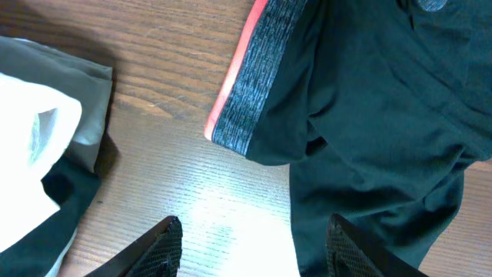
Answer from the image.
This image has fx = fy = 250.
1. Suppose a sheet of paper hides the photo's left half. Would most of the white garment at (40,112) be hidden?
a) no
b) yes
b)
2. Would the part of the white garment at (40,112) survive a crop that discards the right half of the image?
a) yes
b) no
a)
